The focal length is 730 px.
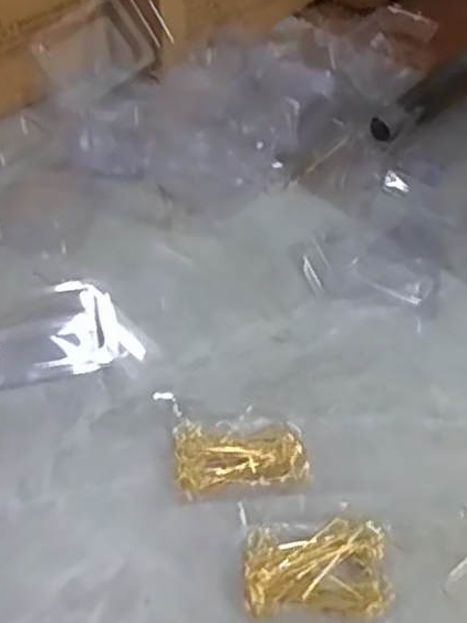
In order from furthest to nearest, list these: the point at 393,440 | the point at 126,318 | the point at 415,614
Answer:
the point at 126,318, the point at 393,440, the point at 415,614

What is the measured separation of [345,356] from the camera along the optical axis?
18.93 inches

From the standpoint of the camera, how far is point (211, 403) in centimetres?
45.0

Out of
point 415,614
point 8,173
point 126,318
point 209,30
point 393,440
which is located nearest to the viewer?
point 415,614

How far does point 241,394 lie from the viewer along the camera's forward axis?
456mm

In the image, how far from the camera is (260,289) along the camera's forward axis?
0.52 metres

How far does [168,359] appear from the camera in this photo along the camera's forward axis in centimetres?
47.4

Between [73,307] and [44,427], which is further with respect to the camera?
[73,307]

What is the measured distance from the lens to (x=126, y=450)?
0.43 meters

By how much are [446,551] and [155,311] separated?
23.1 cm

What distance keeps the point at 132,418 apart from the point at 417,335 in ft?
0.64

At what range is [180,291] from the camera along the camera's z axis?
0.52 metres

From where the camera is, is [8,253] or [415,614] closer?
[415,614]

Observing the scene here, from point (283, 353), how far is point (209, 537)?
0.449 ft

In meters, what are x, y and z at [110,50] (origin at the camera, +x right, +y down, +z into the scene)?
(-0.124, -0.262, 0.715)

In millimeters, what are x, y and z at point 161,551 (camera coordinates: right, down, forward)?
(-37, 121, 387)

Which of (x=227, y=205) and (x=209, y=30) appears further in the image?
(x=209, y=30)

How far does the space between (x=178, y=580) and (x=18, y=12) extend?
491 mm

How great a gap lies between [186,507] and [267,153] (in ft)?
1.03

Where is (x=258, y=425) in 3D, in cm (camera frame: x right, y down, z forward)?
(1.4, 6.5, 43.5)

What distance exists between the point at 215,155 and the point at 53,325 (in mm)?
209

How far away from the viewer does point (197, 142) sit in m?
0.61

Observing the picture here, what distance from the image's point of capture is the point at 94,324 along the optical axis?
1.597 feet
